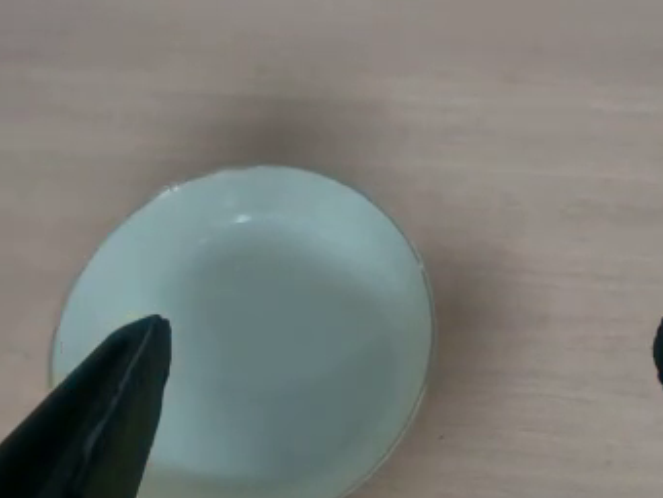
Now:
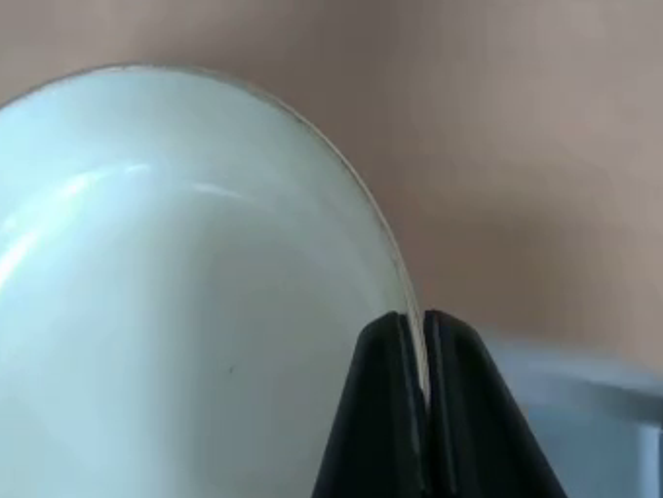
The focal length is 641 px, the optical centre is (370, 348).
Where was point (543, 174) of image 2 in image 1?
[487, 477]
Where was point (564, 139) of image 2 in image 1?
[501, 445]
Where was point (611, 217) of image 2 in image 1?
out of view
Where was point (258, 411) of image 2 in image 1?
out of view
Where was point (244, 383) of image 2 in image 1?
out of view
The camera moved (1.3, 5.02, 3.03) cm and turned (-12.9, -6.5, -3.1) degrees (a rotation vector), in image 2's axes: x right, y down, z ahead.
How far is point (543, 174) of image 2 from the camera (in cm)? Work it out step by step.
Same point in image 1: (487, 477)
Lens distortion: small
Corrected for the turn = (487, 477) rotated by (12.9, 6.5, 3.1) degrees = (558, 340)
Disparity in y = 340 - 174 = 166 px
Pixels from centre = 340 - 348 = -8 px
Depth = (focal length * move down - pixels from centre * move ahead) / disparity = (641 * 5.02 - (-8) * 3.03) / 166 = (3217.82 - (-24.24)) / 166 = 3242.06 / 166 = 19.5 cm
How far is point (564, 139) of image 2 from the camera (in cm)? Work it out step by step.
Same point in image 1: (501, 445)
Lens distortion: small
Corrected for the turn = (501, 445) rotated by (12.9, 6.5, 3.1) degrees = (576, 310)
Disparity in y = 310 - 139 = 171 px
Pixels from centre = 310 - 348 = -38 px
Depth = (focal length * move down - pixels from centre * move ahead) / disparity = (641 * 5.02 - (-38) * 3.03) / 171 = (3217.82 - (-115.14)) / 171 = 3332.96 / 171 = 19.5 cm
